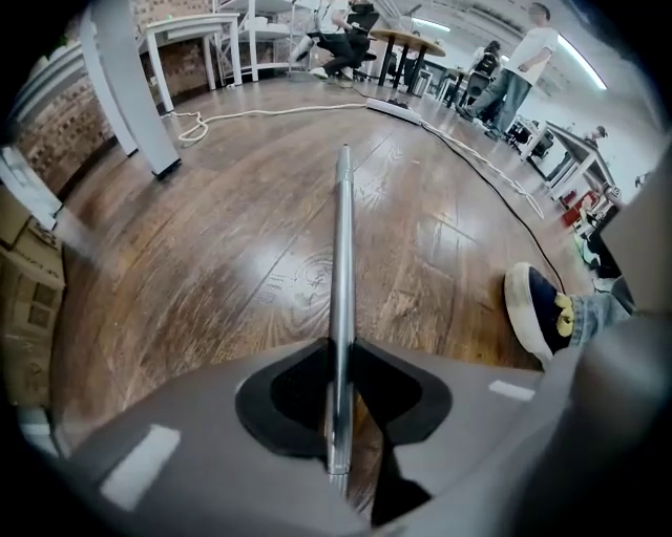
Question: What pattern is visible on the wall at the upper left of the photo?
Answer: The wall has a brick pattern.

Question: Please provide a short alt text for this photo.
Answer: A gripper holds a slender metal rod above the floor of a busy workspace where several people are present.

Question: Need depth of the surface at (311,181) from the camera. Roughly is fine.
Answer: Its depth is about 18 cm.

Question: Tell me the distance between the camera and the slim silver metal broom handle located at (343,231). Roughly is fine.
Answer: 15 cm or so.

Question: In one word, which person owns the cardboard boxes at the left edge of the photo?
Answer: Unknown

